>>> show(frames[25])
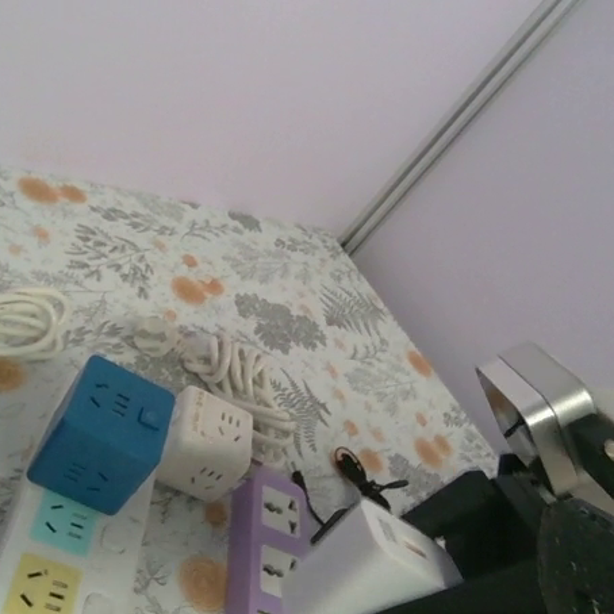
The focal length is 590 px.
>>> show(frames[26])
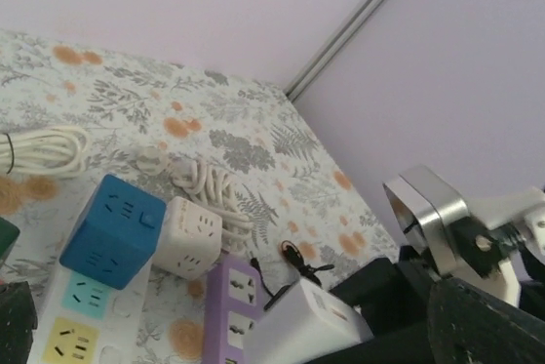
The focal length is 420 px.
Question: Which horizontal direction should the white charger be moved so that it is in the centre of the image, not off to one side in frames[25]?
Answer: right

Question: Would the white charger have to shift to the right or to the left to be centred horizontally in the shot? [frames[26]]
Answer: right

